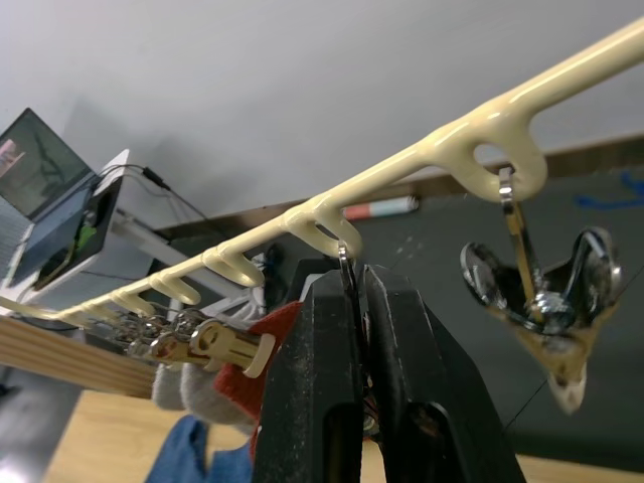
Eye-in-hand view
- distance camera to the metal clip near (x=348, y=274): 8.9 centimetres
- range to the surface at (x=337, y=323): 7.1 centimetres
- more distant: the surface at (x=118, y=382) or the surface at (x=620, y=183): the surface at (x=620, y=183)
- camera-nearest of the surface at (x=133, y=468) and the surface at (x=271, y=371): the surface at (x=271, y=371)
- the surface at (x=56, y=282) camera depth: 92.5 centimetres
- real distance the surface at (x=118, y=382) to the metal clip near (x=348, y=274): 54.7 centimetres
